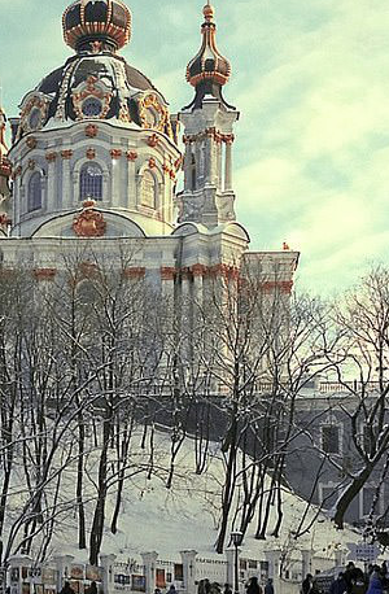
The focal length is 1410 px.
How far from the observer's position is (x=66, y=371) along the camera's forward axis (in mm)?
46877

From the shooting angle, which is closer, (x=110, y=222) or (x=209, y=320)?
(x=209, y=320)

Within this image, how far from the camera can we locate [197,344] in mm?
59552

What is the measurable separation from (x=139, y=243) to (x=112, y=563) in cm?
3524

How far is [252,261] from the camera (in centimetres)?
7142

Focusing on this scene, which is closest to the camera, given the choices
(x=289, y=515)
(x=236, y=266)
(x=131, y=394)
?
(x=131, y=394)

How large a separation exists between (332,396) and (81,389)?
90.8 ft

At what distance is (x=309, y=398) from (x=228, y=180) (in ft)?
57.8

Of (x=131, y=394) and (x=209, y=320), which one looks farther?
(x=209, y=320)

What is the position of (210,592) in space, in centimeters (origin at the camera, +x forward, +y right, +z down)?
(2628, 31, 555)

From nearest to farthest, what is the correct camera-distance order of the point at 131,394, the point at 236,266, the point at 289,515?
the point at 131,394
the point at 289,515
the point at 236,266

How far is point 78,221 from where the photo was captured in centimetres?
7604

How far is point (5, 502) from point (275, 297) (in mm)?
16954

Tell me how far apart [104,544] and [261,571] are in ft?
20.3

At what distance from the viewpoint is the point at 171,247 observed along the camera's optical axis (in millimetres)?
74917

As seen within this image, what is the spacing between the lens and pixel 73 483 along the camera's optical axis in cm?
5219

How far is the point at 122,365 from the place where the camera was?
156ft

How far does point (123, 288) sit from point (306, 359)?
24.7 ft

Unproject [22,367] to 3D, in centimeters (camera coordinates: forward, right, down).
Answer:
(4865, -596, 245)

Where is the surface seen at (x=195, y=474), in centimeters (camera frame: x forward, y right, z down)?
(5652, 3, 714)

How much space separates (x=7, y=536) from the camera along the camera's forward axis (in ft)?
152

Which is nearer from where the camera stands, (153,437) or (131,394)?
(131,394)

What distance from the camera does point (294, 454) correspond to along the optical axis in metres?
65.9
